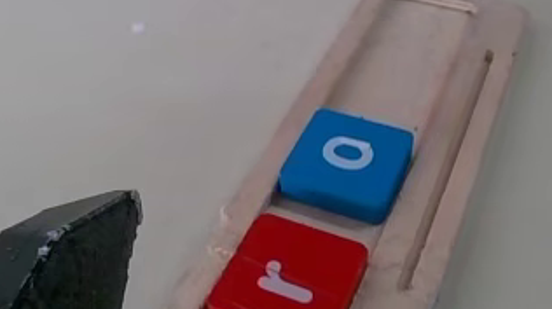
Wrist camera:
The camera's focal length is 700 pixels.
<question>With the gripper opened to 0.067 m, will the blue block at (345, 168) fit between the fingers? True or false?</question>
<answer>true</answer>
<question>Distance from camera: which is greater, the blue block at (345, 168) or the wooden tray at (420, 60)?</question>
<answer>wooden tray</answer>
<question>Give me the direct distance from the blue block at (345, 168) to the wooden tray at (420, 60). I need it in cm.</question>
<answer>6.7</answer>
